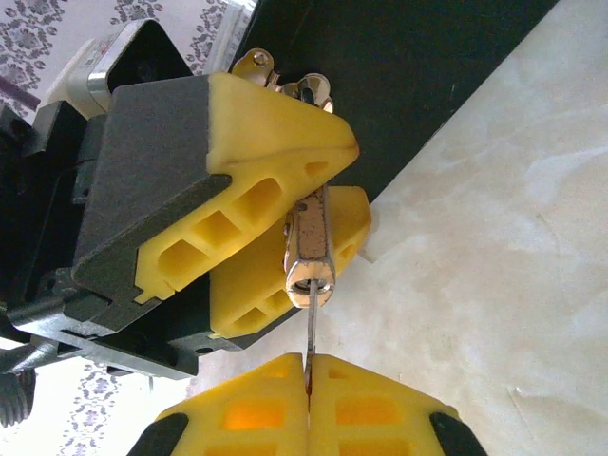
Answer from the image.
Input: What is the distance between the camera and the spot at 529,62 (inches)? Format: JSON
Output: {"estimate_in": 4.9}
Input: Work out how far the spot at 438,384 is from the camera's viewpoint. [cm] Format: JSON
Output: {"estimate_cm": 11.9}
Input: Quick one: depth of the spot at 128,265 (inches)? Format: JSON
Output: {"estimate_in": 3.2}
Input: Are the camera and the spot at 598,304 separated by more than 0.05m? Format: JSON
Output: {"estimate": true}
